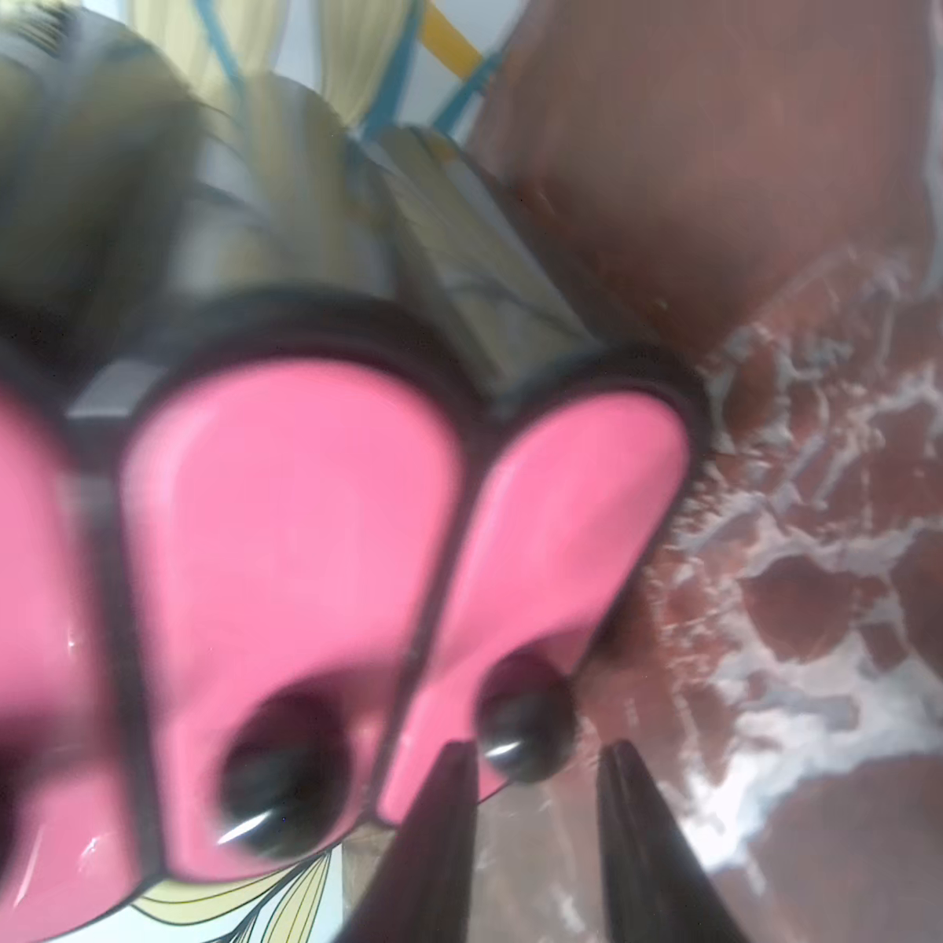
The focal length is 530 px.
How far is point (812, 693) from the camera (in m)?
0.11
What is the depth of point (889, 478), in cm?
9.8
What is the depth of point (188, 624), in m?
0.10
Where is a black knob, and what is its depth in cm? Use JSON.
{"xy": [527, 712], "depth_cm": 13.9}
